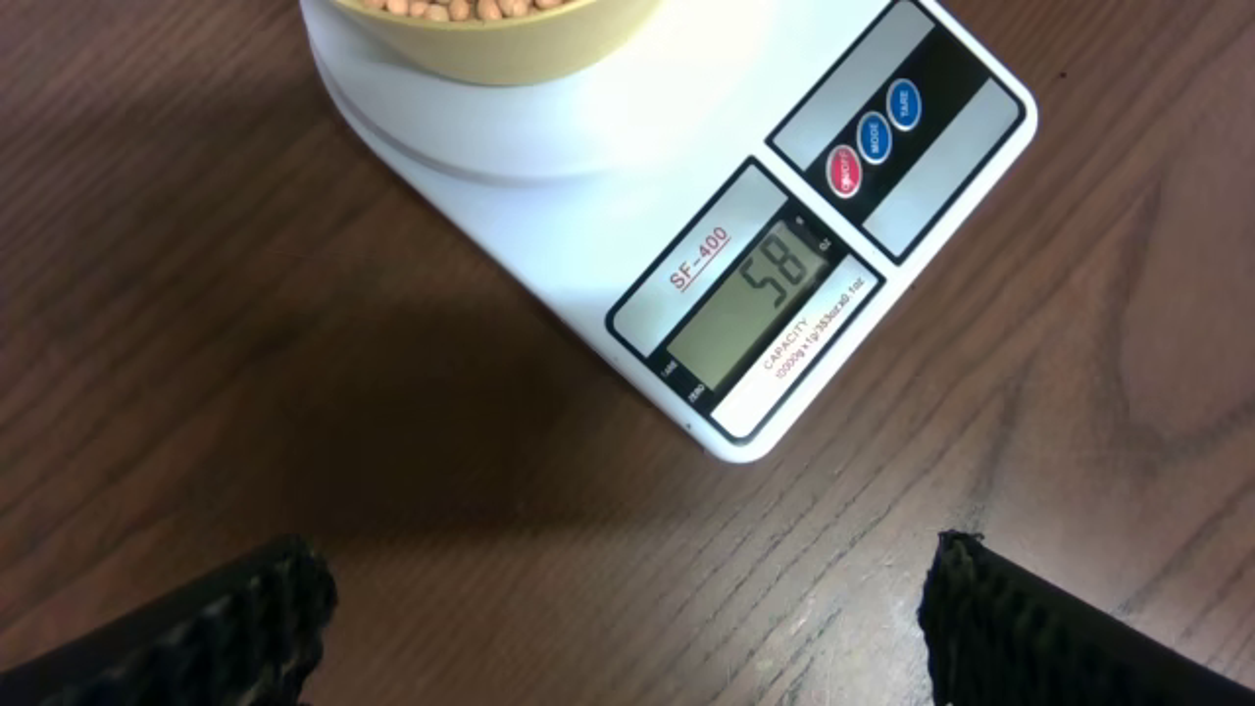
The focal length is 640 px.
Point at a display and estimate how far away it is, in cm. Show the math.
Pixel: (781, 267)
Endpoints: (690, 370), (804, 243)
Size in the image = √((804 − 690)² + (370 − 243)²) = 171 px
Actual size ≈ 5.1 cm
Depth = focal length × actual size / size in the image = 640 × 5.1 / 171 = 19.1 cm
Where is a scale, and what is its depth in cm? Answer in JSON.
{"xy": [716, 189], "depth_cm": 18.7}
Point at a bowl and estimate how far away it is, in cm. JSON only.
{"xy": [520, 50], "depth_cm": 14.4}
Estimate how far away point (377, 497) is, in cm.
19.5
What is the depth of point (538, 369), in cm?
20.0
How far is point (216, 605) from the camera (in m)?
0.073
